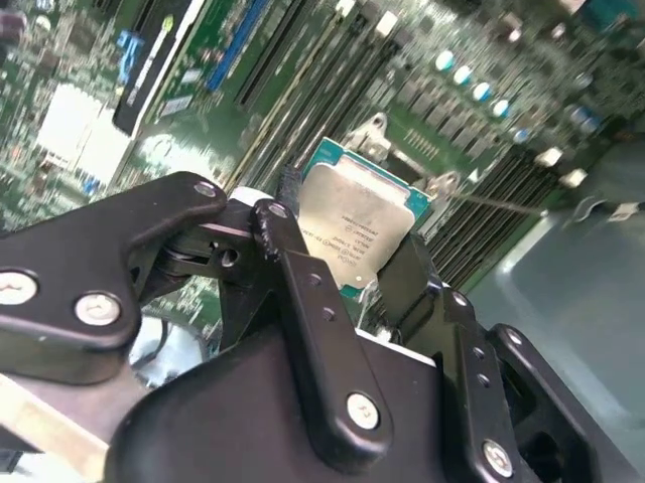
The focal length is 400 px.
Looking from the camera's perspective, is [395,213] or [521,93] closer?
[395,213]

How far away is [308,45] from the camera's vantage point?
21.0cm

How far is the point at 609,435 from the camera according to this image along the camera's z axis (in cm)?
15.1

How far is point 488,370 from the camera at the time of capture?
0.292 feet

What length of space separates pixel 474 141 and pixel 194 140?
16.2cm

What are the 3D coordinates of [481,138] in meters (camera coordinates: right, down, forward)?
(0.092, -0.058, 0.228)

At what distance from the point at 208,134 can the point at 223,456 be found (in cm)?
20.4

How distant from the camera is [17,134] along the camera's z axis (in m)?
0.228

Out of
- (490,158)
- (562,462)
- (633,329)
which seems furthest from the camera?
(490,158)

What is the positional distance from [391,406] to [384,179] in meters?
0.082

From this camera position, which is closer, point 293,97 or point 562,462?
point 562,462

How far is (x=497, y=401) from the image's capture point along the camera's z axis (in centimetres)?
8.1

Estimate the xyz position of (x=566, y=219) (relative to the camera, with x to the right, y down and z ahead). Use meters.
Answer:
(0.147, -0.012, 0.237)

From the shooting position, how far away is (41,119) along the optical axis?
22.5 cm

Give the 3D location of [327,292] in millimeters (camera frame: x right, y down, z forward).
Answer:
(1, 11, 83)

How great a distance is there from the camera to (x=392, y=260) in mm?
148

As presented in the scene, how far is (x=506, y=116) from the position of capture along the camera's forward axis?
8.83 inches

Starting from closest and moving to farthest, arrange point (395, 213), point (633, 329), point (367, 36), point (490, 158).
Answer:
point (395, 213) < point (633, 329) < point (367, 36) < point (490, 158)

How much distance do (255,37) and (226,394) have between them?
198 millimetres

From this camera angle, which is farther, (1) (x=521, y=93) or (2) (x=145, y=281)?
(1) (x=521, y=93)

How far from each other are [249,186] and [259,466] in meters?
0.198

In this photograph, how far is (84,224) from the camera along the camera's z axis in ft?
0.239

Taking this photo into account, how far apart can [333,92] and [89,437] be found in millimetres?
200
